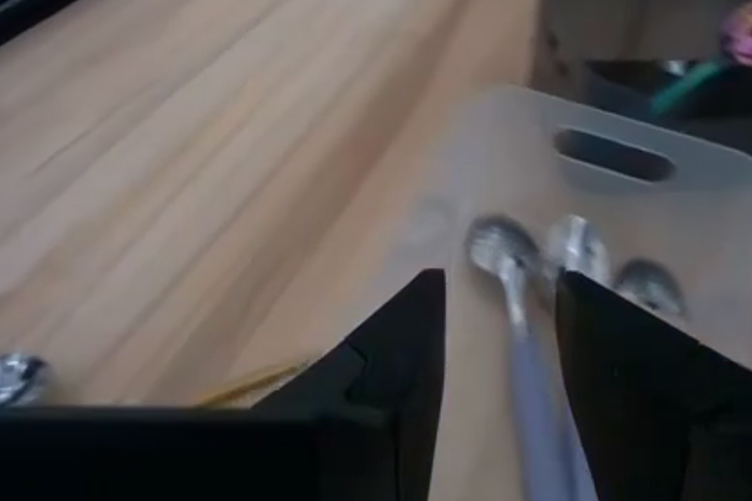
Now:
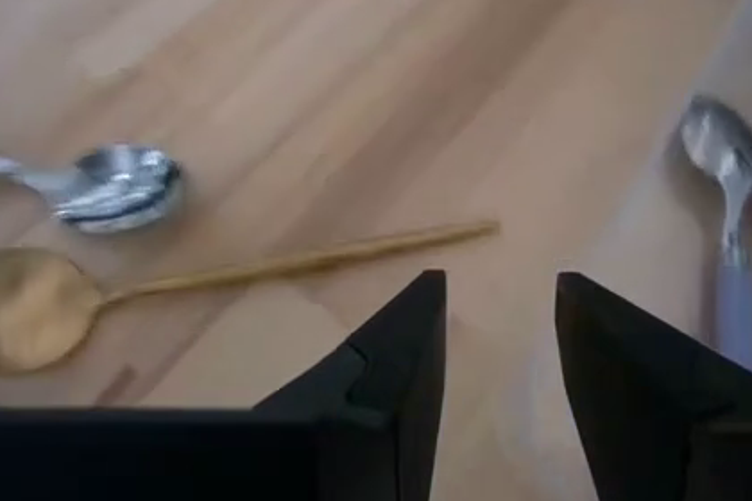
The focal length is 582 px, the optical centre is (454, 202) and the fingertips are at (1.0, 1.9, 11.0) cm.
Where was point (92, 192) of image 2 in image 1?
out of view
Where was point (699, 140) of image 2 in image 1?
[485, 253]
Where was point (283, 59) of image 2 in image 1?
[140, 258]
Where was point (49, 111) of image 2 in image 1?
out of view
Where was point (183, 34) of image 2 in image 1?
[54, 253]
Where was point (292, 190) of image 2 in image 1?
[149, 362]
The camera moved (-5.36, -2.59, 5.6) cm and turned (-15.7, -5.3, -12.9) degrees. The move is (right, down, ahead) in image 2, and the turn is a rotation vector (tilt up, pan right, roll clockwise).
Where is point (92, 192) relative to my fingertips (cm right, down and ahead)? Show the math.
In image 1: out of view, so can't triangulate
Depth ≈ 18.9 cm
Right of the camera = (x - centre x) · depth / focal length = (92 - 454) · 18.9 / 582 = -11.8 cm
Down from the camera = (y - centre y) · depth / focal length = (192 - 202) · 18.9 / 582 = -0.3 cm
From the fingertips = (right, down, depth) - fingertips = (-11.8, -0.3, 18.9) - (1.0, 1.9, 11.0) = (-12.8, -2.2, 7.9) cm
If I closed now, would that point be between the fingertips? no
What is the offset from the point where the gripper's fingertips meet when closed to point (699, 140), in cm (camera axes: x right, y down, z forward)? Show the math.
In image 1: (485, 253)
Lens distortion: small
Without the rotation = (485, 253) rotated by (15.7, 5.3, 12.9) degrees = (546, 105)
Shift in x = 546 - 699 = -153 px
Pixels from centre = 546 - 454 = 92 px
Depth = (focal length · move right - pixels from centre · move ahead) / shift = (582 · (-5.36) - 92 · 5.6) / (-153) = (-3119.52 - 515.2) / (-153) = -3634.72 / (-153) = 23.8 cm
Right of the camera = (x - centre x) · depth / focal length = (699 - 454) · 23.8 / 582 = 10.0 cm
Down from the camera = (y - centre y) · depth / focal length = (140 - 202) · 23.8 / 582 = -2.5 cm
From the fingertips = (right, down, depth) - fingertips = (10.0, -2.5, 23.8) - (1.0, 1.9, 11.0) = (9.0, -4.4, 12.8) cm
If I closed now, would that point be between the fingertips? no
